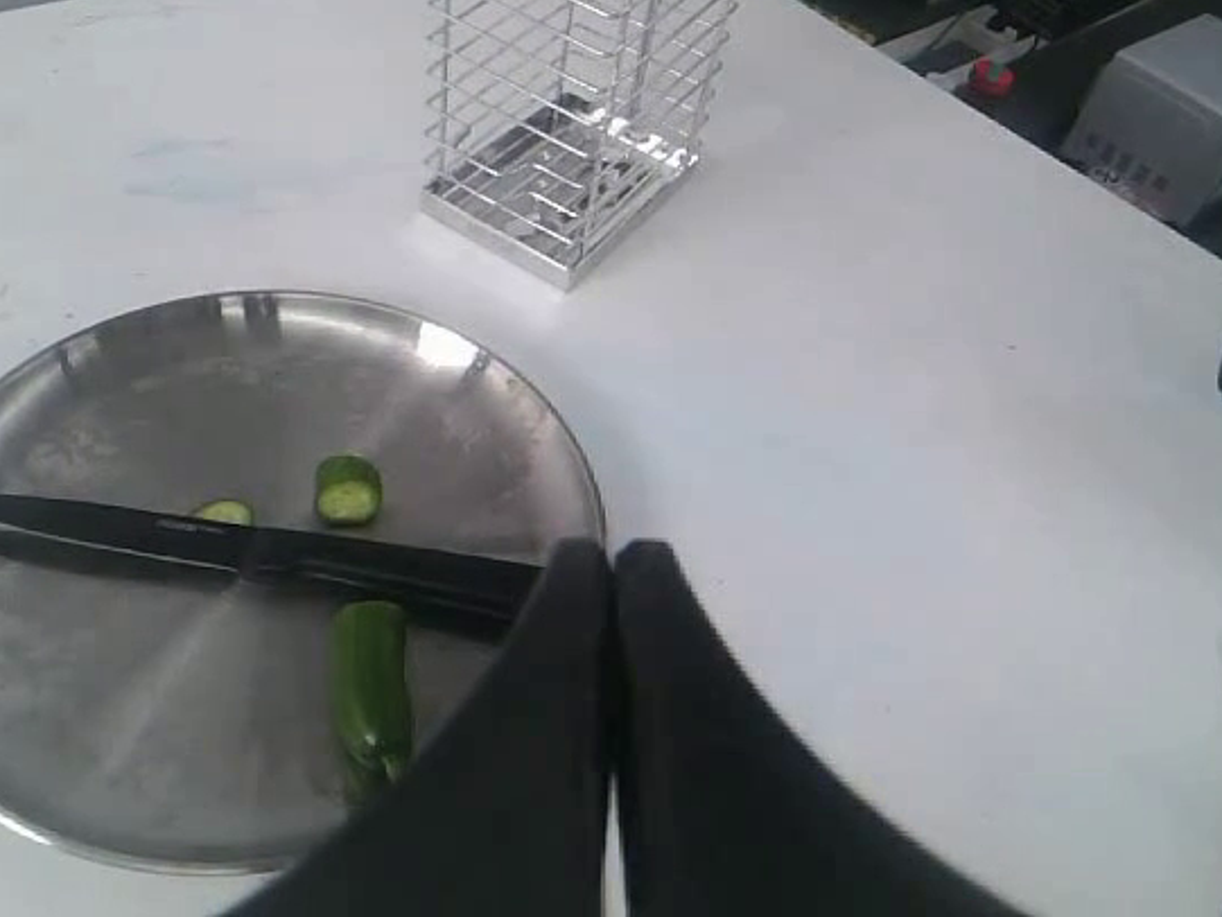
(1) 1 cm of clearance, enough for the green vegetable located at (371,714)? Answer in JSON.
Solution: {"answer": false}
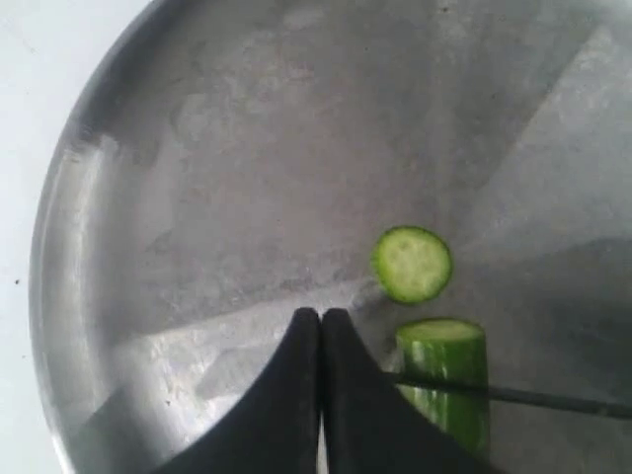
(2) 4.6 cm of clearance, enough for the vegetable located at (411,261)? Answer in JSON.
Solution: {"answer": true}
